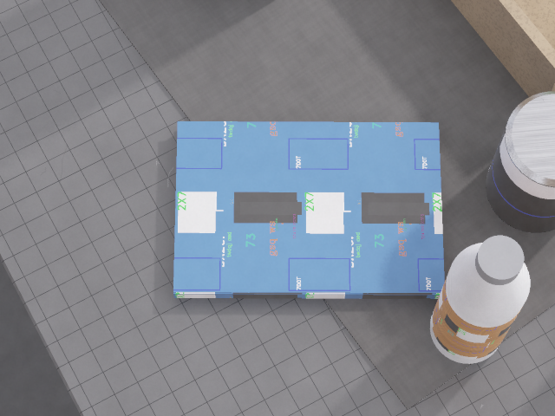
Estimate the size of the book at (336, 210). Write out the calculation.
Real size ≈ 20.4 cm
Edges: (175, 209), (442, 211)
Size in pixels = √((442 - 175)² + (211 - 209)²) = 267 px
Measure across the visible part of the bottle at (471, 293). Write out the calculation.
Real size ≈ 5.3 cm
Edges: (445, 281), (516, 316)
Size in pixels = √((516 - 445)² + (316 - 281)²) = 79 px
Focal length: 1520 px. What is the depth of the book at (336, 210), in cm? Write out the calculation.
Distance = focal length · real size / size in pixels = 1520 · 20.4 / 267 = 116.1 cm
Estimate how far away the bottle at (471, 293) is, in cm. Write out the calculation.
Distance = focal length · real size / size in pixels = 1520 · 5.3 / 79 = 102.0 cm
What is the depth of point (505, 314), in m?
1.02
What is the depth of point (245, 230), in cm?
116.0
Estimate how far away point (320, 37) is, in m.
1.23
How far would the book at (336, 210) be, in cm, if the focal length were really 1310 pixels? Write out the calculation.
Distance = focal length · real size / size in pixels = 1310 · 20.4 / 267 = 100.1 cm
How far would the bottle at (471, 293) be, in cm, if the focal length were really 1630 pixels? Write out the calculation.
Distance = focal length · real size / size in pixels = 1630 · 5.3 / 79 = 109.4 cm
